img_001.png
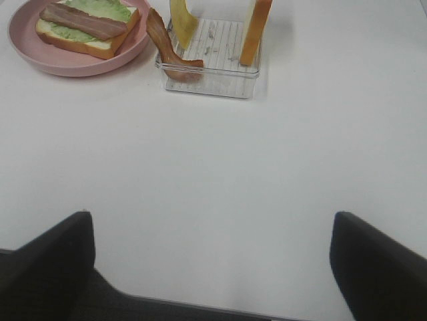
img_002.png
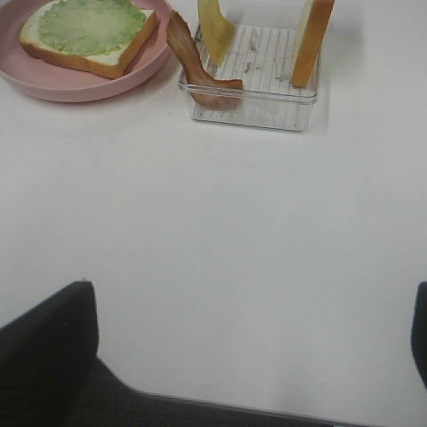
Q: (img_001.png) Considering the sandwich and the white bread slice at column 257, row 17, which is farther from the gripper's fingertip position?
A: the sandwich
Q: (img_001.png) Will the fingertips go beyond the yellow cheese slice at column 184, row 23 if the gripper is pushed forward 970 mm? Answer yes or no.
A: yes
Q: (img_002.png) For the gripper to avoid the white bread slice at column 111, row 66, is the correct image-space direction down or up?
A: down
